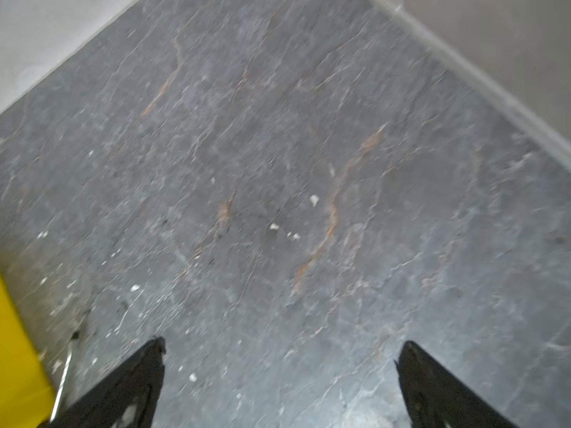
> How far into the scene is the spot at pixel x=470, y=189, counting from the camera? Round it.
About 21 cm
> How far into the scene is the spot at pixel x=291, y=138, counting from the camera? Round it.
About 26 cm
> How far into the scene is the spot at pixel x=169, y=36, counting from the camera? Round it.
About 32 cm
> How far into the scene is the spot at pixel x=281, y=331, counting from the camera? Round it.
About 22 cm
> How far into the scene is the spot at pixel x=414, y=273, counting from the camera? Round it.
About 21 cm
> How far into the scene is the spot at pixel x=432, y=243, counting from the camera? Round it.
About 21 cm
